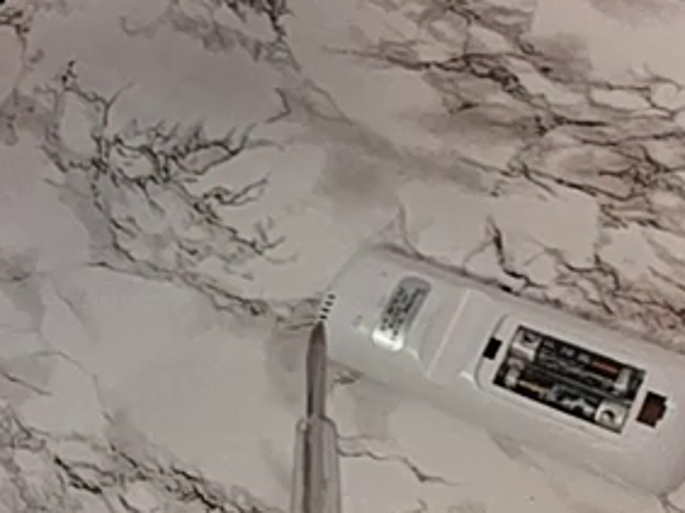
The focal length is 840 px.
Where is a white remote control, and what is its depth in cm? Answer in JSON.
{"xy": [572, 387], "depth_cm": 24.8}
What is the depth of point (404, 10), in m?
0.376
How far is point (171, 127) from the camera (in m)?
0.404
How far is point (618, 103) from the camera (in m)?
0.309
